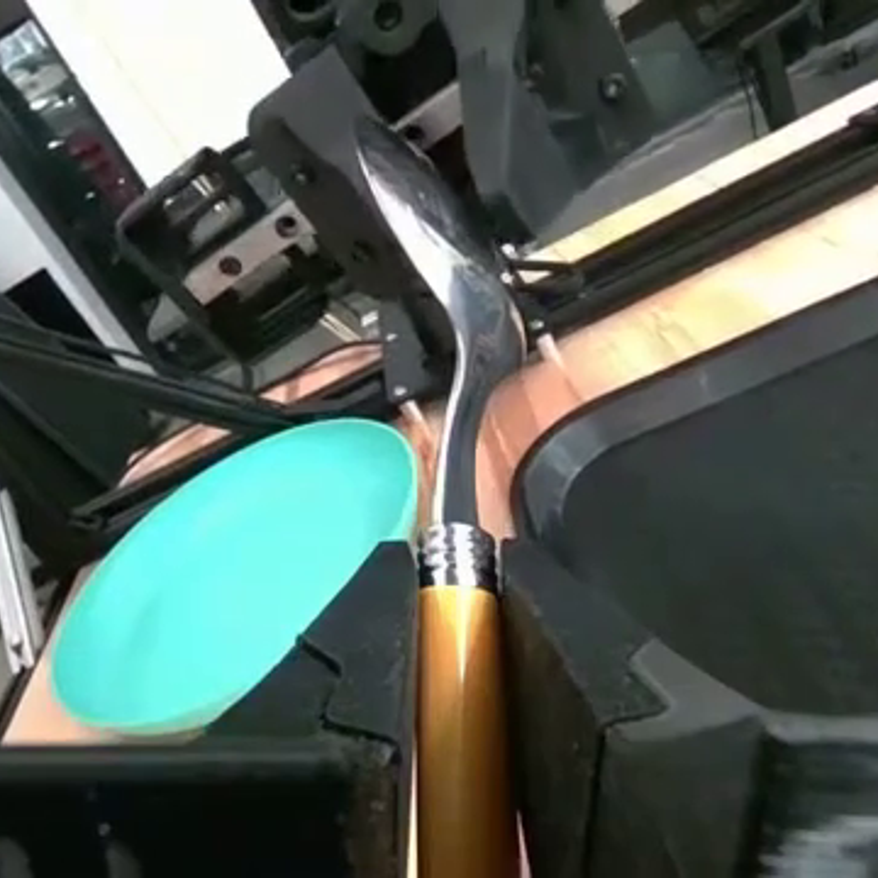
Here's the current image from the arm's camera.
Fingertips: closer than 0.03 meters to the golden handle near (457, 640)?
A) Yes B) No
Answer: A) Yes
